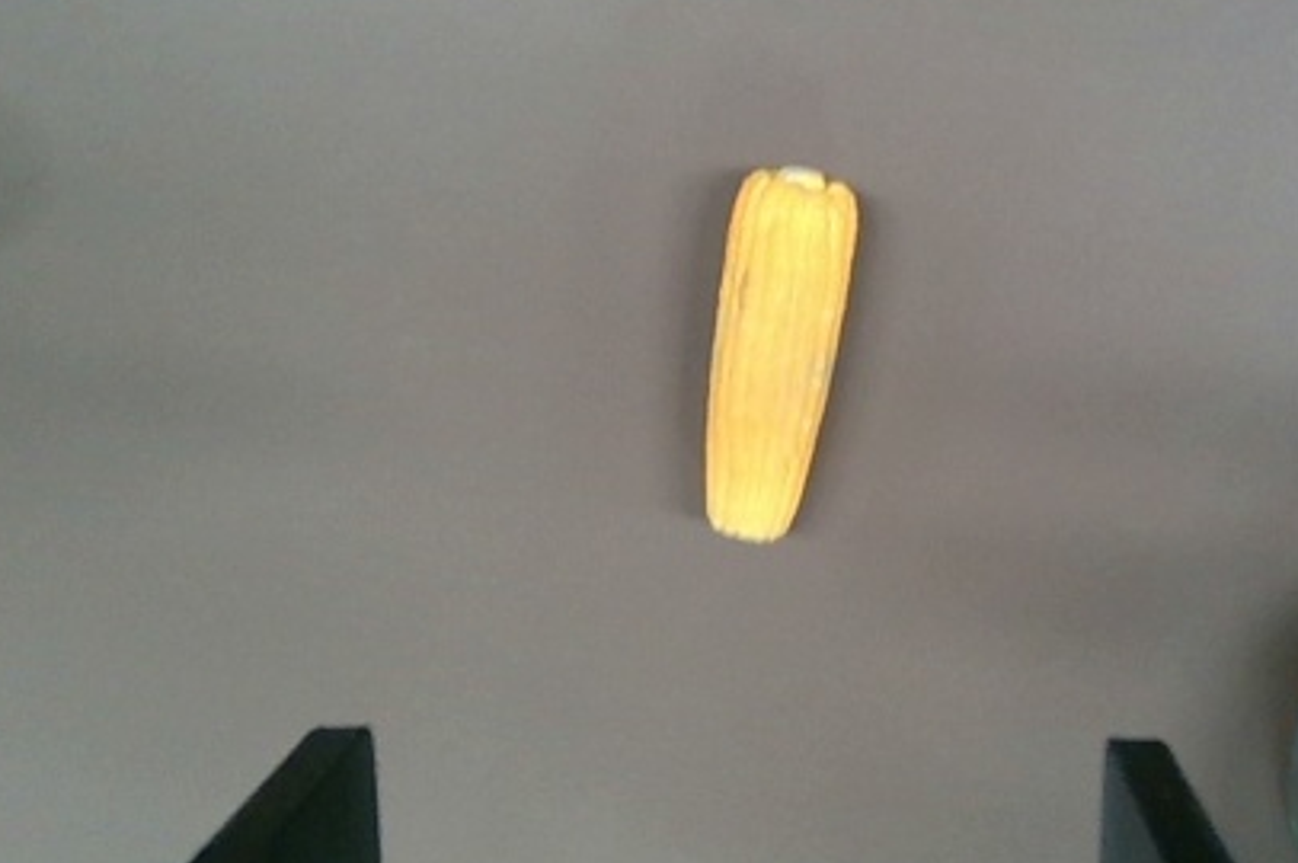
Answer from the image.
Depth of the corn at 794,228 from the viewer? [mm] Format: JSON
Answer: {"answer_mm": 484}
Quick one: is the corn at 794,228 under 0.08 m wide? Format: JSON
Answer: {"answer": true}
